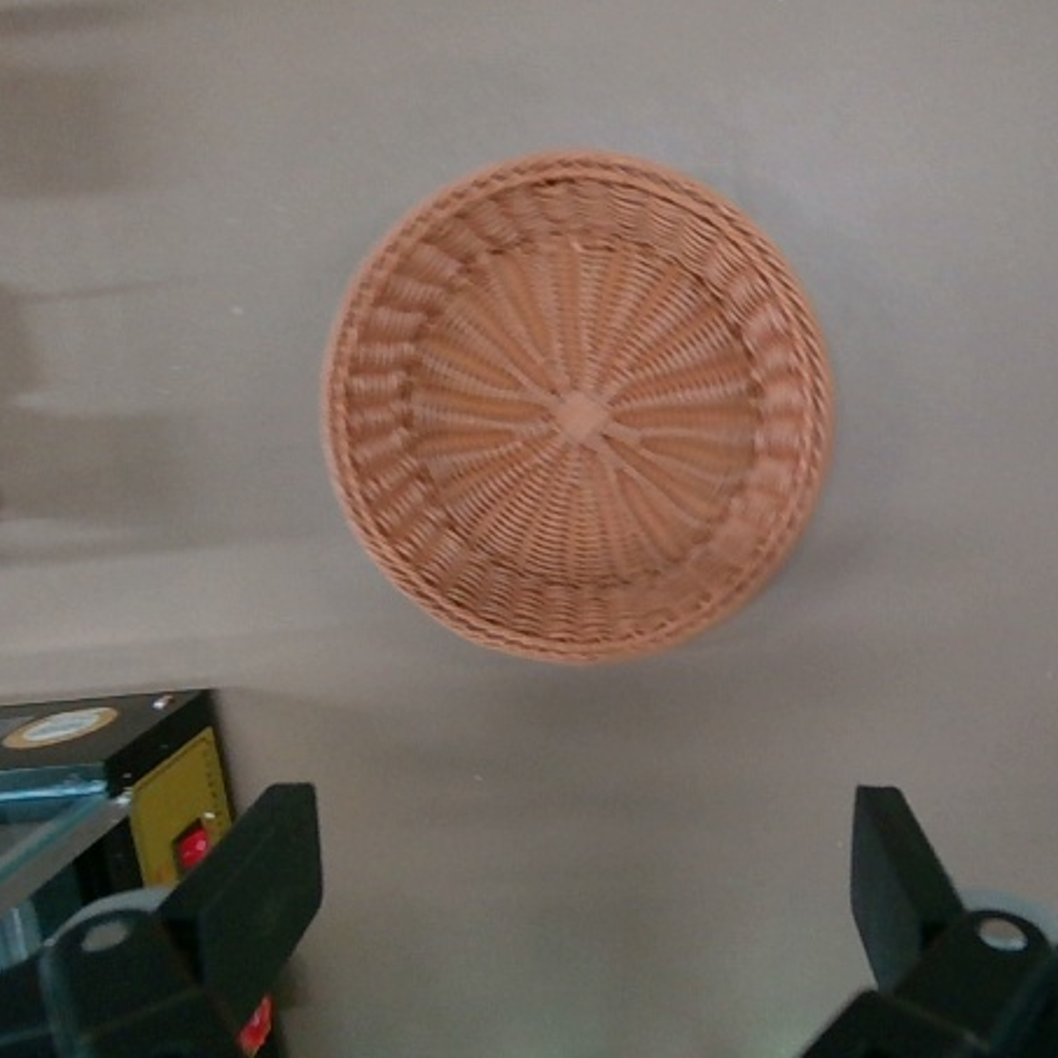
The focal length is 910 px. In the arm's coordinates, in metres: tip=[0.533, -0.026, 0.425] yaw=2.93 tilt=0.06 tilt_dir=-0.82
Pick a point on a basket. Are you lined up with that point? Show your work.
Basket: pixel (578, 391)
Where the gripper would land: (667, 504)
Offset right in the image ≈ -0.054 m
Offset up in the image ≈ 0.071 m
Image right, in the arm's axes = (cos(yaw), sin(yaw)) = (cos(2.93), sin(2.93)) = (-0.978, 0.210)
Image up, in the arm's axes = (-sin(yaw), cos(yaw)) = (-0.210, -0.978)
Move = offset right × image right + offset up × image up = -0.054 × (-0.978, 0.210) + 0.071 × (-0.210, -0.978) = (0.038, -0.081) m
New position = tip + move = (0.533, -0.026) + (0.038, -0.081) = (0.571, -0.107) m
Length of the move = √(0.038² + (-0.081)²) = 0.089 m
Lined up (within 0.02 m)? 0.089 ≥ 0.02, so no
